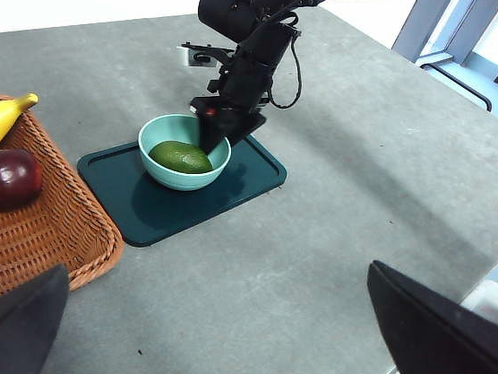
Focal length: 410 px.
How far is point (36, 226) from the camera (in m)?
0.447
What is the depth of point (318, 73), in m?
0.864
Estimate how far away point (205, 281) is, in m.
0.453
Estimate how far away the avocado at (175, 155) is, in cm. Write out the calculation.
Physical size ≈ 7.9 cm
Opposite edges: (152, 149), (211, 164)
Size in pixels = sqrt((211 - 152)^2 + (164 - 149)^2) = 61 px
Distance = focal length * physical size / size in pixels = 410 * 7.9 / 61 = 53.1 cm
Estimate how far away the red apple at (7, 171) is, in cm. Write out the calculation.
Physical size ≈ 6.3 cm
Opposite edges: (4, 150), (14, 208)
Size in pixels = sqrt((14 - 4)^2 + (208 - 150)^2) = 59 px
Distance = focal length * physical size / size in pixels = 410 * 6.3 / 59 = 43.8 cm
